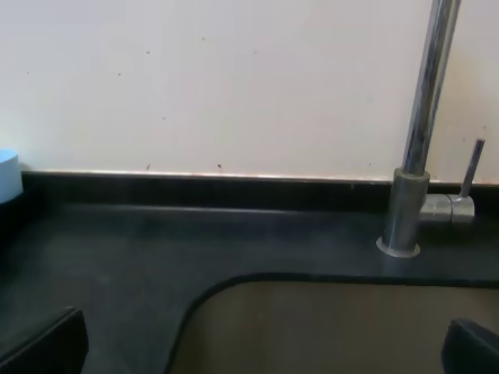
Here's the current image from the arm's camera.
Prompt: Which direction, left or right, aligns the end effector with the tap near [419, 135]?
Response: Right for the tap near [419, 135].

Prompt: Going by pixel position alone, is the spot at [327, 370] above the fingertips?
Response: No.

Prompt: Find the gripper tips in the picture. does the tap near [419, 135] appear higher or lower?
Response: In the picture, the tap near [419, 135] appears higher than the gripper tips.

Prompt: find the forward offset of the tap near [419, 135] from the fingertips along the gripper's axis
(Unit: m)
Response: Still 0.284 meters.

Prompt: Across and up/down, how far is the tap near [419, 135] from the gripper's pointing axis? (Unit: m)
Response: You'd move 0.144 meters to the right and 0.037 meters down.

